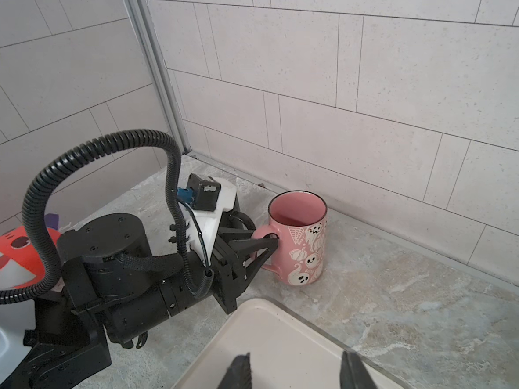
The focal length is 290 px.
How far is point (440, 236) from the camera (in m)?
0.519
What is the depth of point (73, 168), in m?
0.151
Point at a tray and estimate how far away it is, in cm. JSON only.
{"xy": [276, 328], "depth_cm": 43.9}
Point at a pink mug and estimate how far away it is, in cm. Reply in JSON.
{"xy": [299, 247], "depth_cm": 41.8}
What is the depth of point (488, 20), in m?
0.332
